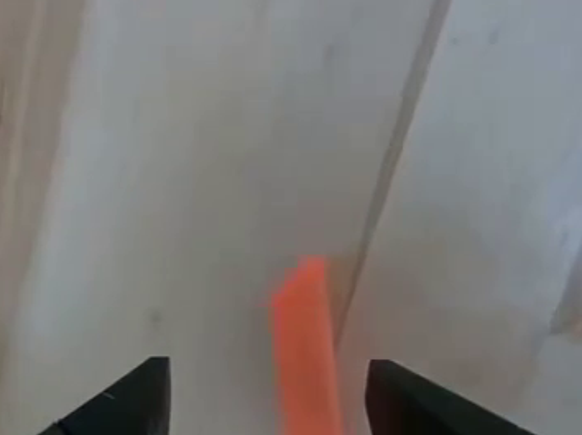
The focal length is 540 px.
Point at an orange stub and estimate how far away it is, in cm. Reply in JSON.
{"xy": [306, 386], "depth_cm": 13.7}
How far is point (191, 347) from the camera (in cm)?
14.6
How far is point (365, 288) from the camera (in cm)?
13.1
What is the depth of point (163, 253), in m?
0.148
